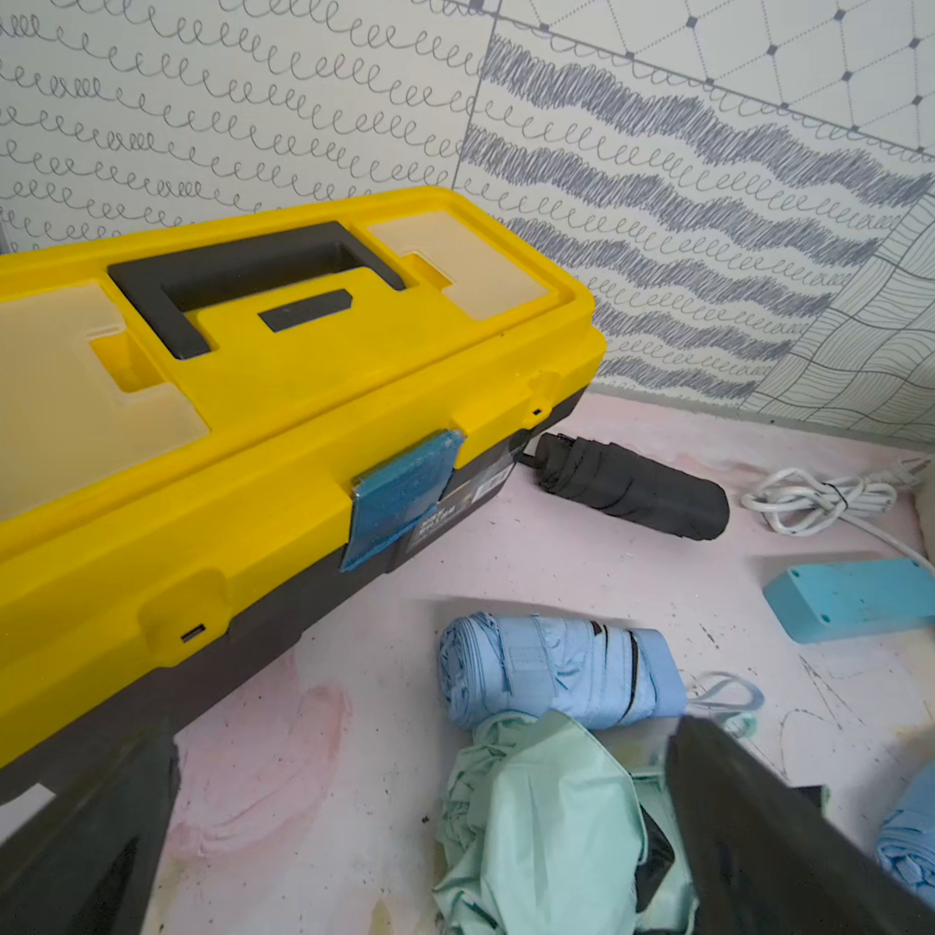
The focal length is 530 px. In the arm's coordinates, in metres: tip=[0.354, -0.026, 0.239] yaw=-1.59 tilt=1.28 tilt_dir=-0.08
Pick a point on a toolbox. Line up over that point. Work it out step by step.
Toolbox: pixel (114, 449)
Going straight down, the gripper lands at: (327, 924)
Gap right in the picture ≈ -0.095 m
Gap up in the picture ≈ 0.089 m
Picture right, in the arm's axes = (cos(yaw), sin(yaw)) = (cos(-1.59), sin(-1.59)) = (-0.019, -1.000)
Picture up, in the arm's axes = (-sin(yaw), cos(yaw)) = (1.000, -0.019)
Move = gap right * picture right + gap up * picture up = -0.095 * (-0.019, -1.000) + 0.089 * (1.000, -0.019) = (0.091, 0.093) m
Goal = tip + move = (0.354, -0.026) + (0.091, 0.093) = (0.445, 0.067) m
Length of the move = sqrt(0.091^2 + 0.093^2) = 0.130 m
Lined up before the move (within 0.02 m)? 0.130 >= 0.02, so no
